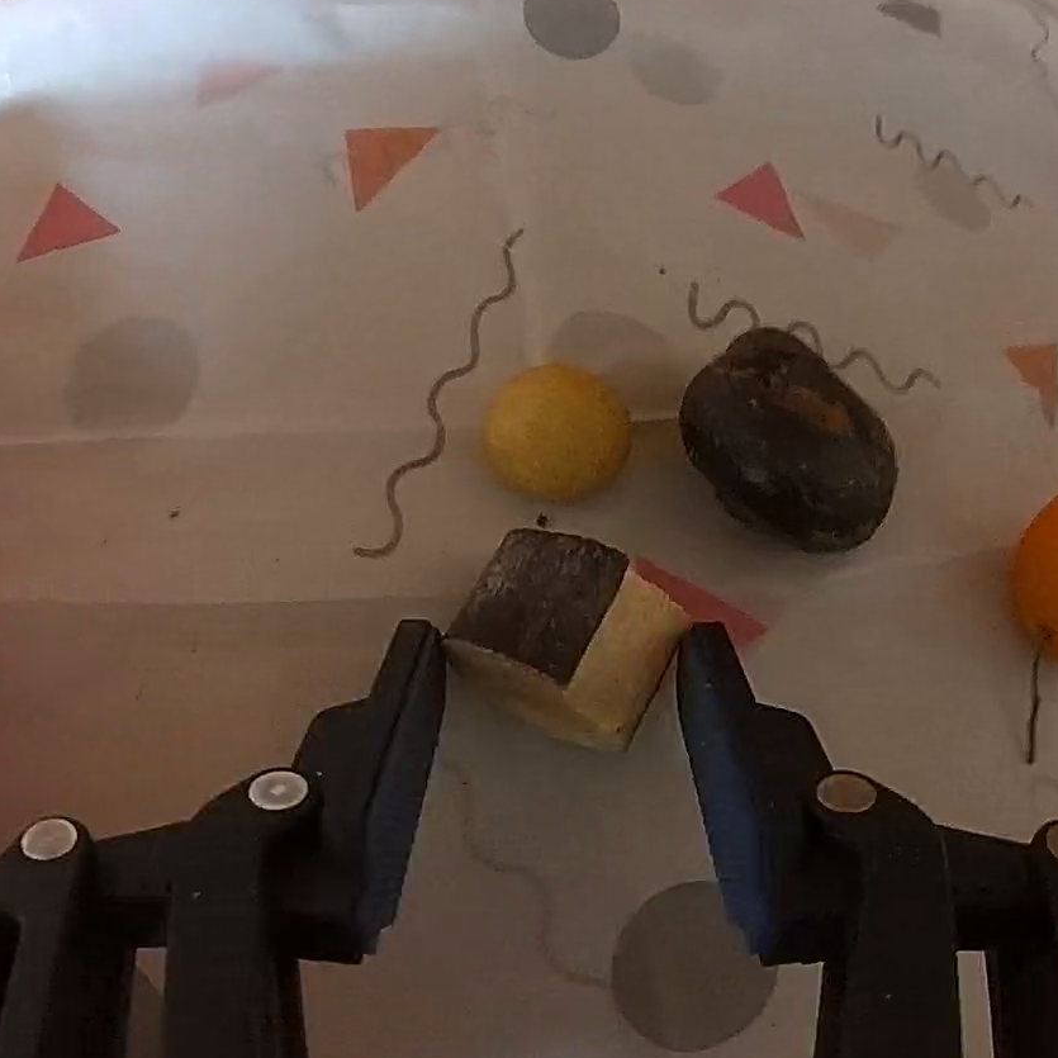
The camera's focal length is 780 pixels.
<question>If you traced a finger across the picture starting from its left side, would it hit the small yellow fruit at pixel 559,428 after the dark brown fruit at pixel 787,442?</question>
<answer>no</answer>
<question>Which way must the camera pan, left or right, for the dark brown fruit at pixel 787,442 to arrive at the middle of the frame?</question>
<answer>right</answer>
